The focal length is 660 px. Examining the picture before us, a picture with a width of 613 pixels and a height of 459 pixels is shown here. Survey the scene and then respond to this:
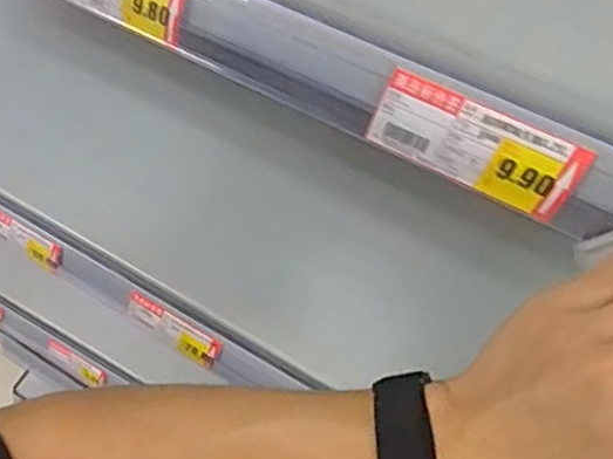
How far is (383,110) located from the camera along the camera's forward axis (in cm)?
32.0

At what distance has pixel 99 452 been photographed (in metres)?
0.332

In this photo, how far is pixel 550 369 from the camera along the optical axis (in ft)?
0.991

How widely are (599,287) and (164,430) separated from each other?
0.699 feet

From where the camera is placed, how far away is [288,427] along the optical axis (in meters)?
0.338

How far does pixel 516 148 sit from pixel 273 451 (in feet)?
0.601

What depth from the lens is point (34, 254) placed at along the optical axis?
1.883 feet

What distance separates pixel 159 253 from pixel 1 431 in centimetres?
56.7

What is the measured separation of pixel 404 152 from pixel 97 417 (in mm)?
209

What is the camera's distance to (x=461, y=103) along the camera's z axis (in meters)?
0.309

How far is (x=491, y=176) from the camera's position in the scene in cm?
31.9

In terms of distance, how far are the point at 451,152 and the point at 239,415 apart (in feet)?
0.541

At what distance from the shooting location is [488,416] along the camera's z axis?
31.4cm

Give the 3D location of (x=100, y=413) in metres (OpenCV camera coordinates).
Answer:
(-0.111, 0.099, 0.343)

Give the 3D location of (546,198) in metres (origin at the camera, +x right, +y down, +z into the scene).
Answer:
(0.102, -0.014, 0.315)

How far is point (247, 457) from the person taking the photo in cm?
33.5

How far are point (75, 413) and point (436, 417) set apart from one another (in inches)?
7.26

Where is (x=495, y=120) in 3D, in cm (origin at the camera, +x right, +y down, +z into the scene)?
(7.9, -4.8, 30.8)
